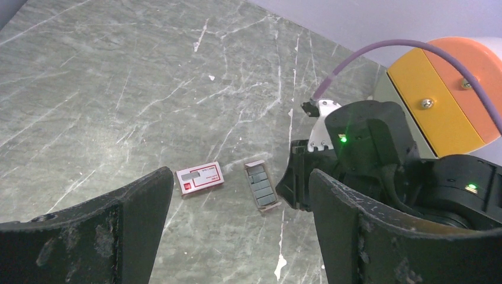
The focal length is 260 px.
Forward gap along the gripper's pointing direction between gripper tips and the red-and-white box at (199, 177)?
I'd say 128 millimetres.
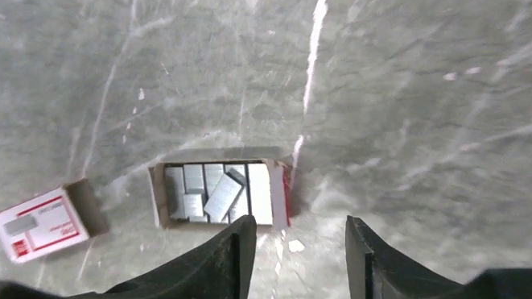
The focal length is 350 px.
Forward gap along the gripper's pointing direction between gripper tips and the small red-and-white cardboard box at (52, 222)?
I'd say 40 millimetres.
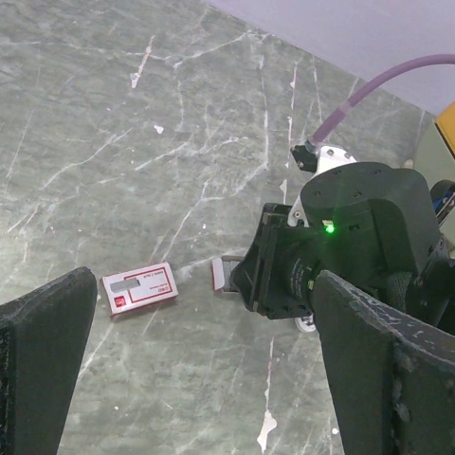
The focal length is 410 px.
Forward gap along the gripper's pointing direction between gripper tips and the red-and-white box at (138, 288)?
I'd say 126 millimetres.
